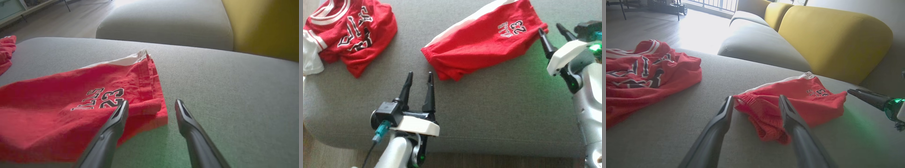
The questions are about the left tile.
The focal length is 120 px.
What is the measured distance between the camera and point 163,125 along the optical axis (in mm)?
153

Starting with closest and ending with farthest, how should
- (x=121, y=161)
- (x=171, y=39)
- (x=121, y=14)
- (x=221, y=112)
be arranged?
(x=121, y=161)
(x=221, y=112)
(x=171, y=39)
(x=121, y=14)

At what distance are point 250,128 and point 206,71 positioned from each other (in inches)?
4.35

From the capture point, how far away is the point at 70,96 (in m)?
0.181

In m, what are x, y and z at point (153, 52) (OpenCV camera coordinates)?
(0.009, -0.074, 0.271)

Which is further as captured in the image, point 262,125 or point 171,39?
point 171,39

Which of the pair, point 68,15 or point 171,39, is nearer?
point 171,39

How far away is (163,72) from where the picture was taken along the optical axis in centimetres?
22.0

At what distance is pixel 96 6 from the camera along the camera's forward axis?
68.45 inches

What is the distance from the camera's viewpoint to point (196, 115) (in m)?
0.162

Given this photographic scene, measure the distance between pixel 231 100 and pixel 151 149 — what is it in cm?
13.8

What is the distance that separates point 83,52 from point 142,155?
0.895 ft

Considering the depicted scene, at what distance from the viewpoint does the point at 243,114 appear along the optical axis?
15.9 centimetres

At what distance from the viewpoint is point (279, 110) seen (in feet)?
0.526

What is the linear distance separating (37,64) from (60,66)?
0.078m

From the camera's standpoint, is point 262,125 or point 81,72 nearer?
point 262,125

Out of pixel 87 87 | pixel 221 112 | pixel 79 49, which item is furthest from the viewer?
pixel 79 49

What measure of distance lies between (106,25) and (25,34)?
1626 mm

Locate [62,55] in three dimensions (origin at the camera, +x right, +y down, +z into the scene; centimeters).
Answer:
(-21.9, -7.2, 28.6)

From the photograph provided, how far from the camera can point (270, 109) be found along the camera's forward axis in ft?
0.532

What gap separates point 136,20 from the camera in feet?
1.500

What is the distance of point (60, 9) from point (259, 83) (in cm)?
261.7

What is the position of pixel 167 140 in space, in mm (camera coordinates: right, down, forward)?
(22, 69, 143)
